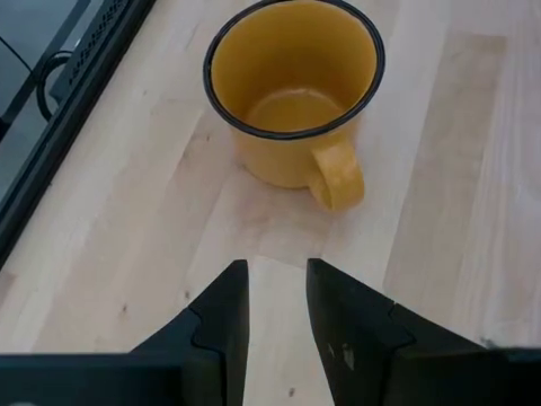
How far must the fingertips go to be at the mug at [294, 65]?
230 mm away.
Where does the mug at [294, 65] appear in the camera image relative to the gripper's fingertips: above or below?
The mug at [294, 65] appears above the gripper's fingertips in the camera image.
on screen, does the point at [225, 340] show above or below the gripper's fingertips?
The point at [225, 340] appears below the gripper's fingertips in the image.
